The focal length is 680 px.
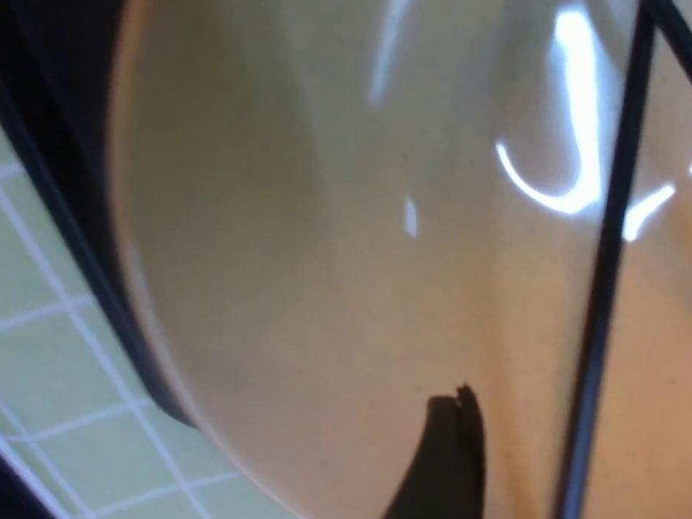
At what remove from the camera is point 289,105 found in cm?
16.9

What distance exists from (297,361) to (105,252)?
8.1cm

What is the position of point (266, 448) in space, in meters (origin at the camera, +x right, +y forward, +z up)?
(-0.019, 0.162, -0.045)

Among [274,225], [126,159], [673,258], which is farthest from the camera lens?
[673,258]

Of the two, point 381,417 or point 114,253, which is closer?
point 381,417

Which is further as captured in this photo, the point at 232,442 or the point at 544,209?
the point at 544,209

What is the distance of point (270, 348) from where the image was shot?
0.167 metres

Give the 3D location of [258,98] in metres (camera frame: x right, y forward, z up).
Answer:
(-0.020, 0.161, 0.037)

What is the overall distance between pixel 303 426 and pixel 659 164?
127 millimetres

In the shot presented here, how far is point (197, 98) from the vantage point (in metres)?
0.147

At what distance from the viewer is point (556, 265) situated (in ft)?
0.678

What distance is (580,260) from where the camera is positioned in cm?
20.7

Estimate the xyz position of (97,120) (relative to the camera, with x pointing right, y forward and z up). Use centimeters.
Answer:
(-6.7, 19.3, 3.8)

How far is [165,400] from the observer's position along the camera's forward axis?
0.824ft

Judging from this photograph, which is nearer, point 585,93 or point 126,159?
point 126,159

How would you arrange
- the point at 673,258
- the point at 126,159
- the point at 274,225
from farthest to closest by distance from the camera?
the point at 673,258 → the point at 274,225 → the point at 126,159

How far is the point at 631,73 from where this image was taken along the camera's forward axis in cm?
18.1

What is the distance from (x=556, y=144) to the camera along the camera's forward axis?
193mm

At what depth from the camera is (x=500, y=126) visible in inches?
7.46

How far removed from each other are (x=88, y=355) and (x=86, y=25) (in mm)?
114

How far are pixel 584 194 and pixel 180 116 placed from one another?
0.119 m

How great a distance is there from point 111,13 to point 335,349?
4.00 inches

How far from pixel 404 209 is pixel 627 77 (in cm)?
7.1
